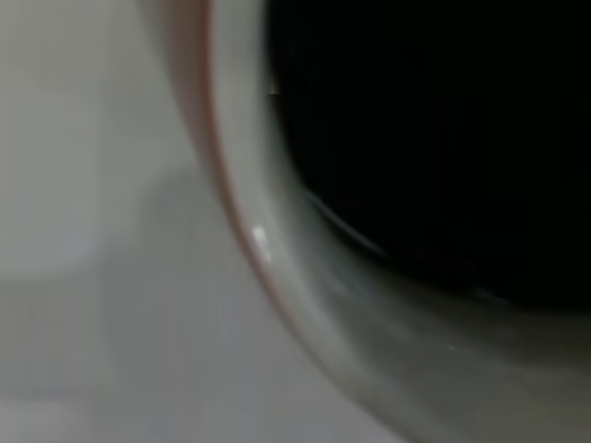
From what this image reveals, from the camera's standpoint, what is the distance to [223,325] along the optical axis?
185mm

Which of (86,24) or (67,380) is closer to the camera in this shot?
(86,24)

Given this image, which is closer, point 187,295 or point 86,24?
point 86,24

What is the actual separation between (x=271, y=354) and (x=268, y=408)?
0.47 inches

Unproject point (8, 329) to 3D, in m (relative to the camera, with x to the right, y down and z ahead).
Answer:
(-0.053, 0.020, 0.182)

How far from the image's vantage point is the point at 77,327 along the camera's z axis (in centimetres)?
18.3

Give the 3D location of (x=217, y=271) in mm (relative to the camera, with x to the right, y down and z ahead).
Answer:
(-14, 9, 180)

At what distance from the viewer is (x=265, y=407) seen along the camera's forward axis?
0.631 feet

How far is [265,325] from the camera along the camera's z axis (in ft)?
0.609

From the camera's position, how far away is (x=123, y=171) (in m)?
0.172

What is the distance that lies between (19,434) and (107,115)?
6.7 cm

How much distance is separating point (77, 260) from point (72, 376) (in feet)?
0.080

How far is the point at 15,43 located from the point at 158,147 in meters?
0.029

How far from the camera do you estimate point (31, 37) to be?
0.530 feet

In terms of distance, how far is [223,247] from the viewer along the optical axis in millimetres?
179

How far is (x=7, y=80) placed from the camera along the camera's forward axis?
164mm

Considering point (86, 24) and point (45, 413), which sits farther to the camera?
point (45, 413)

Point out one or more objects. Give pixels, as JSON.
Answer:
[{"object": "coffee", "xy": [510, 27]}]
